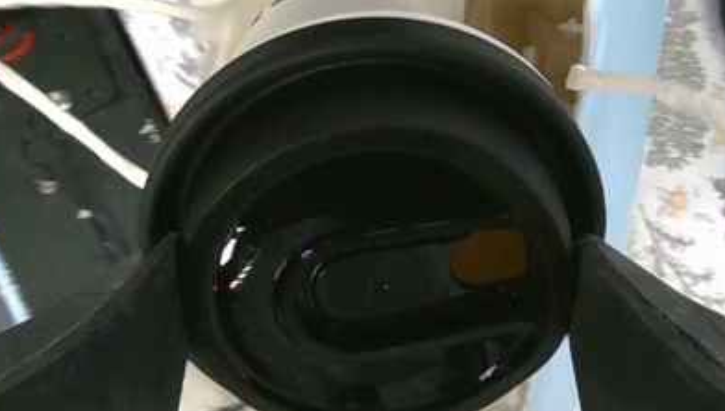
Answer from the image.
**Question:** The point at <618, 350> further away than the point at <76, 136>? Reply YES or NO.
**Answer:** NO

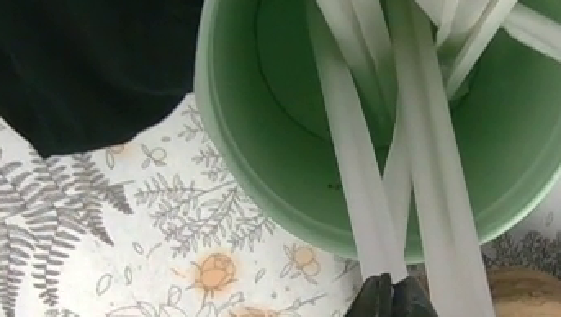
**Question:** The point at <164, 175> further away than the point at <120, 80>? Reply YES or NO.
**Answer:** YES

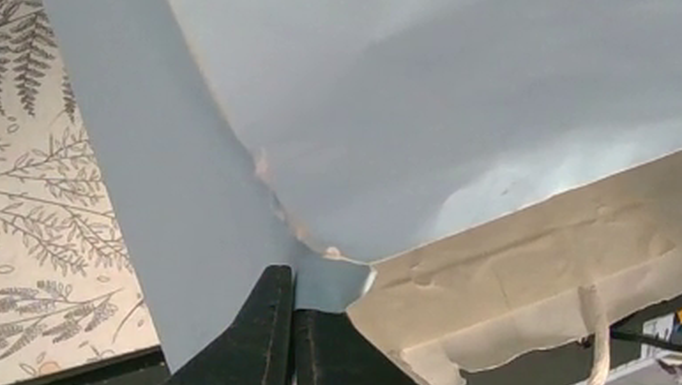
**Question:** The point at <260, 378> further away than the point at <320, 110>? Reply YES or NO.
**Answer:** NO

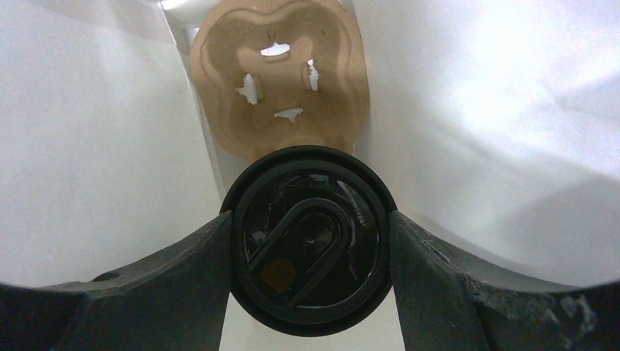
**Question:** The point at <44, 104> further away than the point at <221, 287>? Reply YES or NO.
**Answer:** YES

